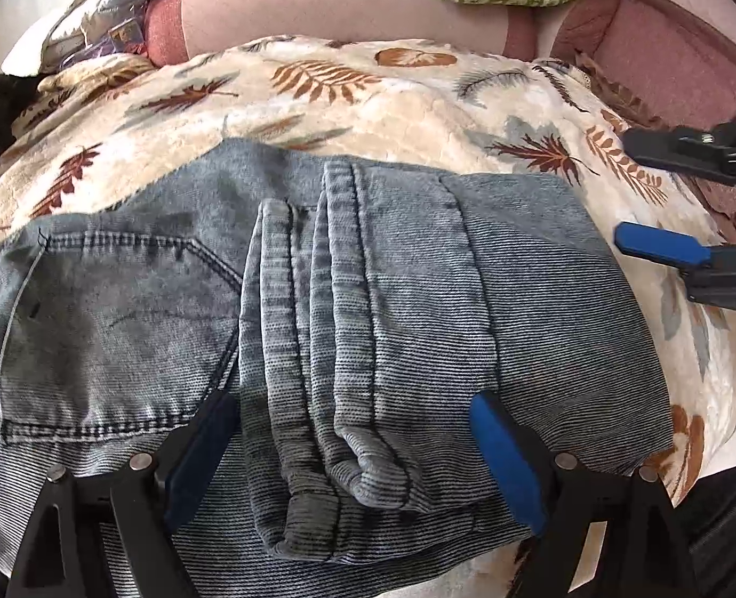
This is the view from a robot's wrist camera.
Quick one: depth of the cream leaf-print blanket at (405,95)? I need it in cm. Answer in JSON. -> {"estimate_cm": 24.1}
